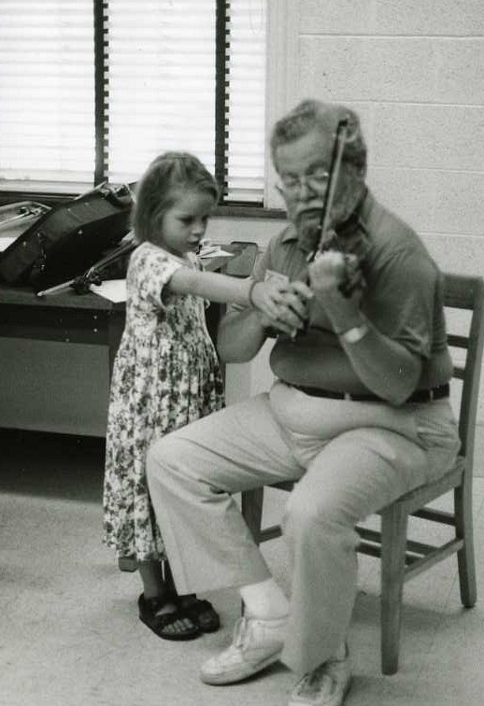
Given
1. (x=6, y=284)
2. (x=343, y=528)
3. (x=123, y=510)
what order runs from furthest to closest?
(x=6, y=284), (x=123, y=510), (x=343, y=528)

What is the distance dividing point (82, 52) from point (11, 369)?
1076mm

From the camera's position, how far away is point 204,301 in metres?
2.61

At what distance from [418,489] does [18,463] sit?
1741 millimetres

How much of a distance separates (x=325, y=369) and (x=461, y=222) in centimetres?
132

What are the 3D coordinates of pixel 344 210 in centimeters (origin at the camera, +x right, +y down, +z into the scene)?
(19, -27, 210)

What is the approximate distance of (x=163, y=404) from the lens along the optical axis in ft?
8.03

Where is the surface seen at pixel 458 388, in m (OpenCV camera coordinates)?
(0.68, 0.11, 3.49)

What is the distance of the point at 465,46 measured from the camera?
321cm

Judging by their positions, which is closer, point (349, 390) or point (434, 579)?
point (349, 390)

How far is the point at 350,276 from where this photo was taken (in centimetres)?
193

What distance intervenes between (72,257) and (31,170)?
89 centimetres

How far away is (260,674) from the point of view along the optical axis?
2316 mm

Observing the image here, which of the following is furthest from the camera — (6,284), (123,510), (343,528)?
(6,284)

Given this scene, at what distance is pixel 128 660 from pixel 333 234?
103 cm

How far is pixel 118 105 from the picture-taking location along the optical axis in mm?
3609

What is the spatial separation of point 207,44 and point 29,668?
2023 mm

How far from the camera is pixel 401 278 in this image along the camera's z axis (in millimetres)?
2090

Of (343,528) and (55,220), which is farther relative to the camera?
(55,220)

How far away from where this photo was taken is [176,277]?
7.59 feet

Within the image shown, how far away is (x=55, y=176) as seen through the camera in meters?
3.71

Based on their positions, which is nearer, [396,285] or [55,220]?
[396,285]

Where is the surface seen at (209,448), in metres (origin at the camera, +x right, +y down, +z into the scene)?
(-0.07, 0.20, 2.31)
